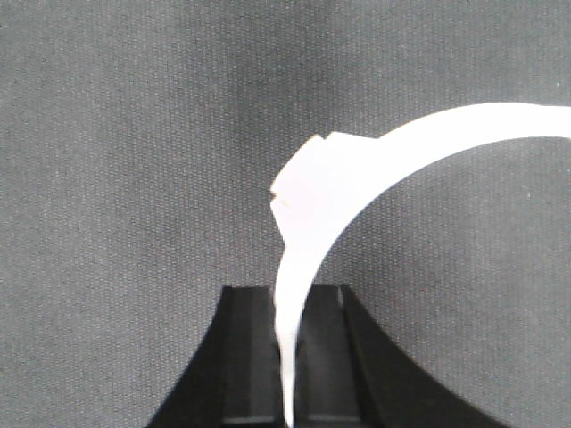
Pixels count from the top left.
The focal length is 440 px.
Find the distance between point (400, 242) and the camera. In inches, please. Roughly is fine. Approx. 8 in
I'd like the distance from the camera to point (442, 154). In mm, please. Approx. 130 mm
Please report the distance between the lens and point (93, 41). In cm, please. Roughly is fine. Approx. 22 cm
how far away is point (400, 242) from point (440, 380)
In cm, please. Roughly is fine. Approx. 7 cm
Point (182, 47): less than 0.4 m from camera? Yep
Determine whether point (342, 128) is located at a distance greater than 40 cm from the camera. Nope
